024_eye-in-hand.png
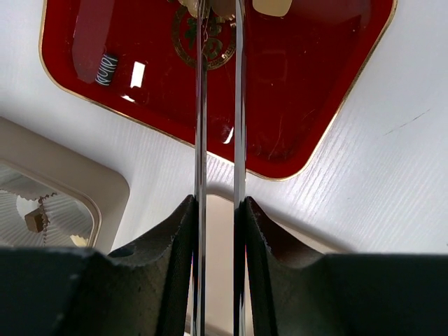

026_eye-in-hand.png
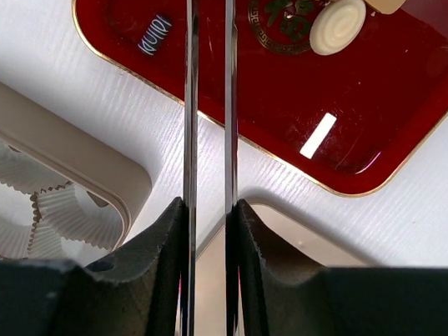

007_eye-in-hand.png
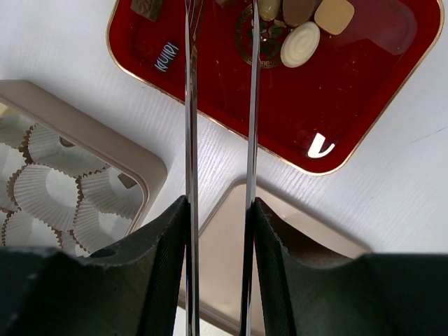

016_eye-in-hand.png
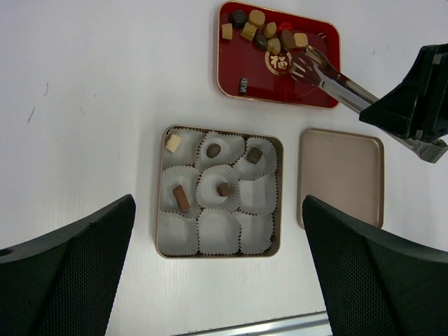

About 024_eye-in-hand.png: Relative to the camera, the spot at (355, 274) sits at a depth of 3.2 centimetres.
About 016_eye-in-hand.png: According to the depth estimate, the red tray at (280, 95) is 48.7 centimetres from the camera.
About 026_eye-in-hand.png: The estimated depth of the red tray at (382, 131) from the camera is 23.5 centimetres.
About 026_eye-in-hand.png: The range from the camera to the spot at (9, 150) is 24.2 centimetres.
